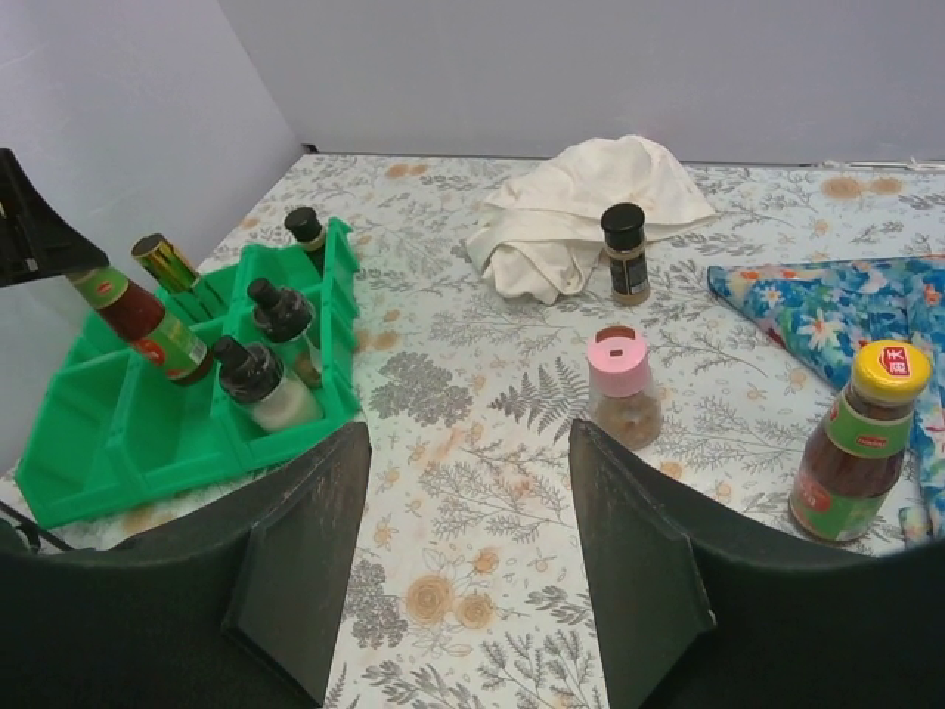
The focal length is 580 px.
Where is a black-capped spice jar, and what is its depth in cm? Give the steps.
Pixel: (625, 250)
Edges: (607, 254), (644, 252)
Span in the image = √((644 − 607)² + (254 − 252)²) = 37 px
True span ≈ 3.5 cm
Depth = focal length × true span ÷ span in the image = 580 × 3.5 ÷ 37 = 54.9 cm
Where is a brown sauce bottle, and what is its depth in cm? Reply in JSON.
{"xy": [857, 436], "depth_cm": 32.2}
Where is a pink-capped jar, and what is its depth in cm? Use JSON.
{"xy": [620, 386], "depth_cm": 44.9}
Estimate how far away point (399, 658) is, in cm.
45.7
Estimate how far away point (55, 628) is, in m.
0.043
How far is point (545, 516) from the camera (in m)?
0.496
